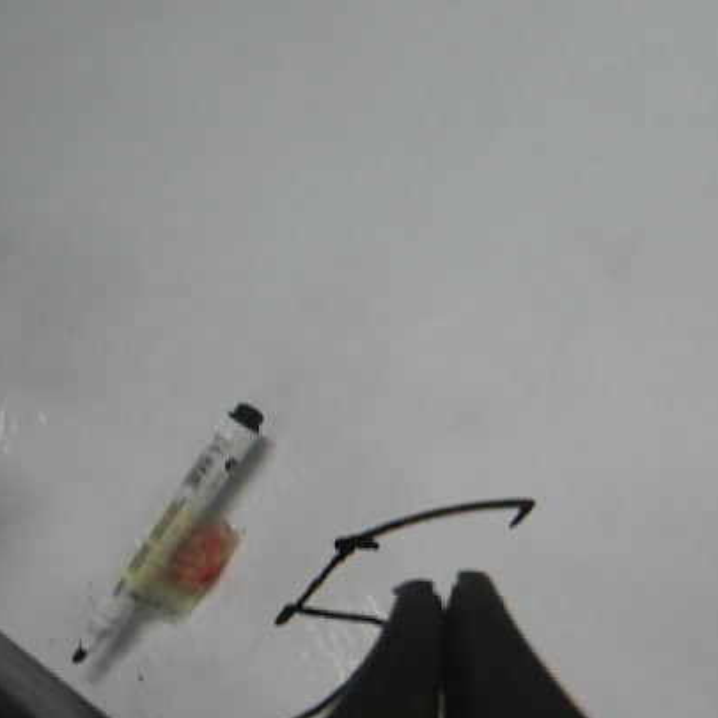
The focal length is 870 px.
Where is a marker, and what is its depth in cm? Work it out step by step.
Position in the image: (236, 438)
Endpoints: (88, 655), (254, 410)
Apparent size = sqrt((254 - 88)^2 + (655 - 410)^2) = 296 px
Real size: about 12.4 cm
Depth = focal length * real size / apparent size = 870 * 12.4 / 296 = 36.4 cm
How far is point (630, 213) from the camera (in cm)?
33.8
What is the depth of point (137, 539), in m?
0.40
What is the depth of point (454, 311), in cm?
36.2
